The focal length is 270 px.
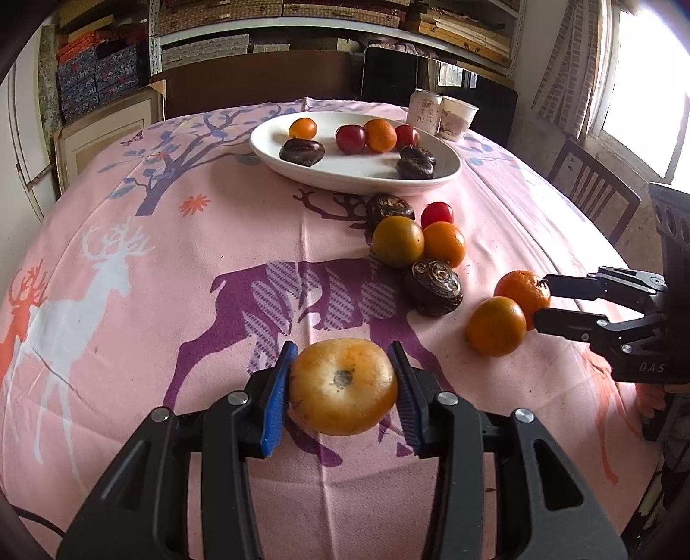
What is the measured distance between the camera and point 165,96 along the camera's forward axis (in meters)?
0.705

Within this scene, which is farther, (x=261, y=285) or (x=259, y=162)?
(x=259, y=162)

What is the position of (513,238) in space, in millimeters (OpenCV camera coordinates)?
(184, -48, 238)

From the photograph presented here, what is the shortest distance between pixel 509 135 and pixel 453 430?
1809 mm

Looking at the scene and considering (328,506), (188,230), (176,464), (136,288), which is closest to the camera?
(176,464)

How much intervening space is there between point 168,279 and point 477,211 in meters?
0.306

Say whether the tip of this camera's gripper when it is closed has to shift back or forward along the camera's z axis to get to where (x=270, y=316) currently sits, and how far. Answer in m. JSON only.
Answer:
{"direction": "forward", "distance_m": 0.024}

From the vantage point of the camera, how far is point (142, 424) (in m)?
0.056

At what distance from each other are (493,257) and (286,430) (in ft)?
0.709

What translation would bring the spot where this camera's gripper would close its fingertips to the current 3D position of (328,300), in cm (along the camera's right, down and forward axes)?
(-0.8, -2.4, 3.6)

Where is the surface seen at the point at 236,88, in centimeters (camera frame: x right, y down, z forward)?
(-44.2, -82.2, 83.0)

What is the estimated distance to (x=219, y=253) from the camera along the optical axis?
0.597ft

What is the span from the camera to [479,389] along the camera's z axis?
0.435ft

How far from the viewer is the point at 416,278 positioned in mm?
160

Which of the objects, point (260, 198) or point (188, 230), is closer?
point (188, 230)

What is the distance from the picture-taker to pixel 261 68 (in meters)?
0.803

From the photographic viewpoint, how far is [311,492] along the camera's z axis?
9.2 centimetres

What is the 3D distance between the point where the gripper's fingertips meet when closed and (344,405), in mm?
46

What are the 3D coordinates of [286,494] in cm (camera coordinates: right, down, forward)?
(-2.5, 9.6, 9.0)

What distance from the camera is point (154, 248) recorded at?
0.179 metres

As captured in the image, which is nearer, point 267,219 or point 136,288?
point 136,288

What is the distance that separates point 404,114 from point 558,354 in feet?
1.942

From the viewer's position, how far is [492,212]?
10.59 inches

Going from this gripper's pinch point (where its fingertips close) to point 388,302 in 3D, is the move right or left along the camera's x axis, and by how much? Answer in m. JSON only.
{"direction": "right", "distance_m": 0.031}

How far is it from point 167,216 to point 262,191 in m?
0.098

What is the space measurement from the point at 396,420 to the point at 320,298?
8.7cm

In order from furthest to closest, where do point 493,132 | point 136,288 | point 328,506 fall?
point 493,132 > point 136,288 > point 328,506
